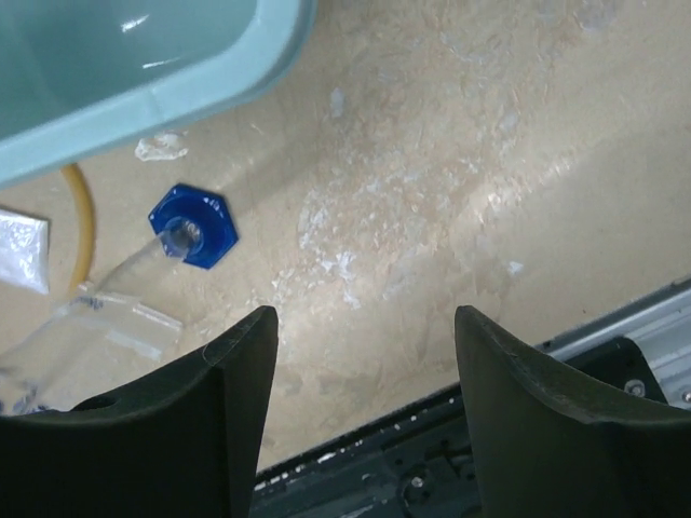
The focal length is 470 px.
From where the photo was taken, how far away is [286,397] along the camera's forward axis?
1.176 feet

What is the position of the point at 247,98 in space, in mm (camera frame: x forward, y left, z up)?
(132, 27, 44)

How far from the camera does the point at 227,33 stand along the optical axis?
0.259m

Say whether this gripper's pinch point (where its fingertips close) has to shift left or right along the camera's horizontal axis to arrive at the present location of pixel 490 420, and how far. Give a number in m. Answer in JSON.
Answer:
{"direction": "right", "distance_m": 0.026}

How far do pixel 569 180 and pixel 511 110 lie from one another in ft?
0.180

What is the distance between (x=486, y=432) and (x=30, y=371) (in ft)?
1.283

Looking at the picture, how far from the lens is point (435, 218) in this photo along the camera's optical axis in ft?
0.947

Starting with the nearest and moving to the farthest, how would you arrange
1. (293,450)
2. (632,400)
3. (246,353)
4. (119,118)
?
(632,400) → (246,353) → (119,118) → (293,450)

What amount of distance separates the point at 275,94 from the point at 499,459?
0.764ft

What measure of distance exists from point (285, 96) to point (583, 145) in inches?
6.78

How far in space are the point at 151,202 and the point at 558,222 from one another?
256 mm

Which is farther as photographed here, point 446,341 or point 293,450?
point 293,450

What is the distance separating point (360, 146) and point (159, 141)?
0.122 metres

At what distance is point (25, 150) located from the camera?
5.67 inches

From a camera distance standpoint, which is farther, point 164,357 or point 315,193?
point 164,357

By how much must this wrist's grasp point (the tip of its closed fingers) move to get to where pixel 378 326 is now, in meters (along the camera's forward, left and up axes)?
(0.175, -0.017, -0.029)

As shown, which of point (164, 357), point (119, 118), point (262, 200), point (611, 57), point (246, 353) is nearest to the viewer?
point (246, 353)

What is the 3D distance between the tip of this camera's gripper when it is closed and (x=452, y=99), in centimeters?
16.3

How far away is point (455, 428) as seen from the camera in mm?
342

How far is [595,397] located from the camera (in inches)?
2.90

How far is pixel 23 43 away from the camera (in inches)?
10.70

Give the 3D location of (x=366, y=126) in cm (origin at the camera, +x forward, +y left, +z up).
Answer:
(27.2, -1.3, 7.6)

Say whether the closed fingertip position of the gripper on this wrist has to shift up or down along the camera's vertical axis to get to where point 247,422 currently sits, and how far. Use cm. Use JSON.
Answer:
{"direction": "down", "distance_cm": 2.1}

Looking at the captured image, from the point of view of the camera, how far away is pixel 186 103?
13.2 cm

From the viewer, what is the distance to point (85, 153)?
145 mm

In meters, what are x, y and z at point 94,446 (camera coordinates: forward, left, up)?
(0.052, 0.027, -0.020)

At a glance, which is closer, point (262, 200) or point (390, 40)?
point (390, 40)
